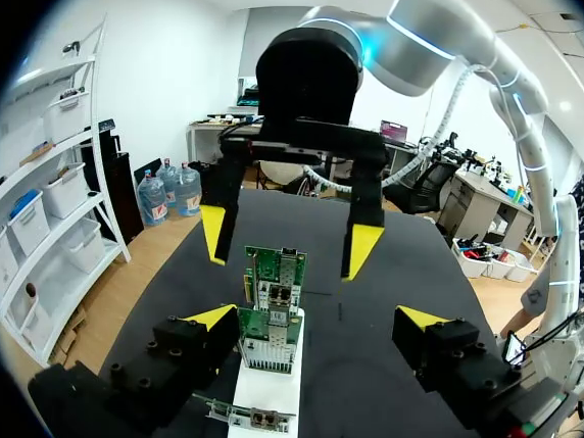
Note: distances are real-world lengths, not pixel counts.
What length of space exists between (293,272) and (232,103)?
3.571 metres

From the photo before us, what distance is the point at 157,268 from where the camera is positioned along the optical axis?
1.308 metres

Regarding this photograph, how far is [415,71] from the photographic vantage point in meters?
0.180

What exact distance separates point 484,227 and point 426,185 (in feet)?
2.511

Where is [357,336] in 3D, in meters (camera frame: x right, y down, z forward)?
(0.097, 0.180, 0.282)

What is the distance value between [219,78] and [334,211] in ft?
9.900

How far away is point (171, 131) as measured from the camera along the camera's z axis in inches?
83.38

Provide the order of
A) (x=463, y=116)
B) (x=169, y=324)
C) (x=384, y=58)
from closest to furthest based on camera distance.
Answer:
(x=169, y=324) → (x=384, y=58) → (x=463, y=116)

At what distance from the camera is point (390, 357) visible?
0.245m

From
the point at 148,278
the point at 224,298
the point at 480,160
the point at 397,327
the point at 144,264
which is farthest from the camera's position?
the point at 480,160

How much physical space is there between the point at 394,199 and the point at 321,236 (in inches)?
56.38

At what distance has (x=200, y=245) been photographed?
43.7cm

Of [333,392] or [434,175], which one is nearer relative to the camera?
[333,392]

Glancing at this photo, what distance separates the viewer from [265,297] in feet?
0.813

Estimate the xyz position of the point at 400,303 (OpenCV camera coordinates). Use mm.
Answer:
(197, 155, 335)

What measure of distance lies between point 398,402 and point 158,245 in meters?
1.821

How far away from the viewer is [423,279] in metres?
0.389

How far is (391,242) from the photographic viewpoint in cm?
50.1

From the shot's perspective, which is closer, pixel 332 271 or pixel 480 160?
pixel 332 271

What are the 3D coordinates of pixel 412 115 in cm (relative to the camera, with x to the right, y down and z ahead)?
(162.0, -146.4, 238.1)

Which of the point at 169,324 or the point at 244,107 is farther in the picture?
the point at 244,107

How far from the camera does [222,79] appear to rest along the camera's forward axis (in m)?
2.567

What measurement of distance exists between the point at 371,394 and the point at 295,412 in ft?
0.338
